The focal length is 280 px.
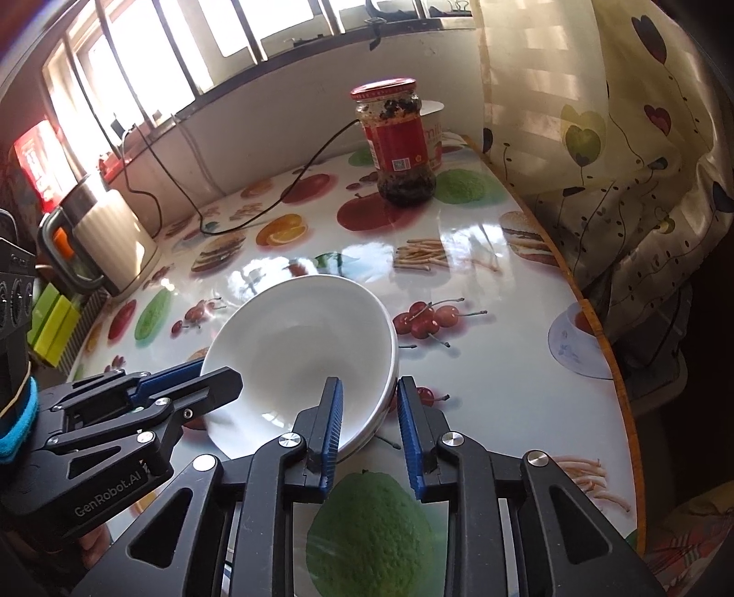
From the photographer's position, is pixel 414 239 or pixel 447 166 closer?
pixel 414 239

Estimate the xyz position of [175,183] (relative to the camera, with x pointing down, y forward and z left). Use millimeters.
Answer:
(-281, 470, 420)

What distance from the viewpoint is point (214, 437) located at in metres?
0.119

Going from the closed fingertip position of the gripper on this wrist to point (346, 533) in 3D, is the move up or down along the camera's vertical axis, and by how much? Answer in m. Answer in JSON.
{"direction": "down", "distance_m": 0.087}

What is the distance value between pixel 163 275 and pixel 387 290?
1.258 feet

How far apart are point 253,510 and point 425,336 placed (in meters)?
0.156

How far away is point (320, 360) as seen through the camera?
0.161 m

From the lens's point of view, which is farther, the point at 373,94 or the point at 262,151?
the point at 262,151

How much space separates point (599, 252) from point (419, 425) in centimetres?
35.2

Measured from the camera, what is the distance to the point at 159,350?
10.28 inches

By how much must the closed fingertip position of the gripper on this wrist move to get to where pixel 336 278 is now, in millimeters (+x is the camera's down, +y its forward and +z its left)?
(-54, 23, 17)

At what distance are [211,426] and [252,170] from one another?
0.504 metres

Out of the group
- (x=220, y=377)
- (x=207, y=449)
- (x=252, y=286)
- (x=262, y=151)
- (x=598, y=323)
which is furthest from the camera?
(x=262, y=151)

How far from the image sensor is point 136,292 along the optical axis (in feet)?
1.246

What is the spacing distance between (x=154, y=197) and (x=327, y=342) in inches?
24.60

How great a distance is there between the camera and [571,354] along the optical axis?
144mm

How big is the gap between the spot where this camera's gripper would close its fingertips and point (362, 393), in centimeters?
1.0

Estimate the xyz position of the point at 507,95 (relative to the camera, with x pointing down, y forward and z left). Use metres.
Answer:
(-0.286, 0.256, -0.187)

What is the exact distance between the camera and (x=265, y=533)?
43mm

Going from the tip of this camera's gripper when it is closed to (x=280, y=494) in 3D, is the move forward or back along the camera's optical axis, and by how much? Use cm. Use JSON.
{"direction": "back", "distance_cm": 7.3}

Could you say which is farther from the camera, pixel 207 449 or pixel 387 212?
pixel 387 212

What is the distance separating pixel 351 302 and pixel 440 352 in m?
0.070

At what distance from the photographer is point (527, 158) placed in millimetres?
293

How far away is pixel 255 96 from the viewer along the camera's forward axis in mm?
357

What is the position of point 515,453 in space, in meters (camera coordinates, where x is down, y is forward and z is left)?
(0.077, 0.124, -0.081)

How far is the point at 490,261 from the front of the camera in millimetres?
211

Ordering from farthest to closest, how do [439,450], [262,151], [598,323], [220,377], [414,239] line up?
[262,151], [414,239], [598,323], [220,377], [439,450]
